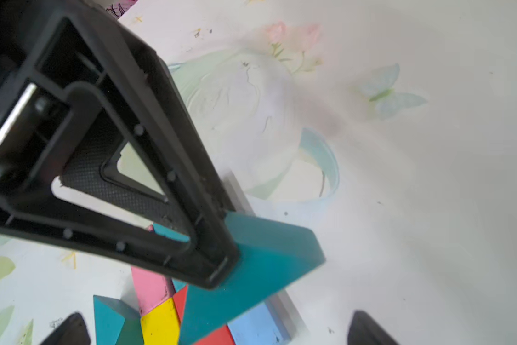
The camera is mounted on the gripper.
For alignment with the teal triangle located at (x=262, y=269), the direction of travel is right.
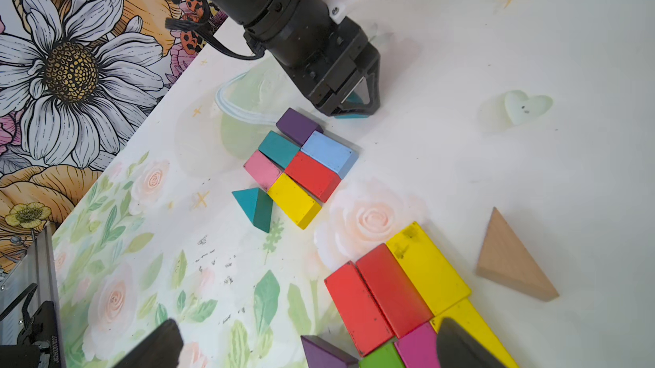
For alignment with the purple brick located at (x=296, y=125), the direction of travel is left.
